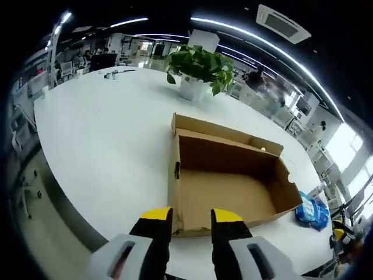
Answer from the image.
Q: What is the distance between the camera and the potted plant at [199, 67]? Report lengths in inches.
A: 16.6 inches
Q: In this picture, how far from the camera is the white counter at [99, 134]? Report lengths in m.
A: 0.264 meters
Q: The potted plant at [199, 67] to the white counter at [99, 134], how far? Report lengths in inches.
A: 17.4 inches
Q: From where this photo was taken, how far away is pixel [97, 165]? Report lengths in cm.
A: 20.6 centimeters
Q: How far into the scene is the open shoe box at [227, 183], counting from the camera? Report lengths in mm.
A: 279 millimeters
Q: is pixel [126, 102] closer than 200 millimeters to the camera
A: no
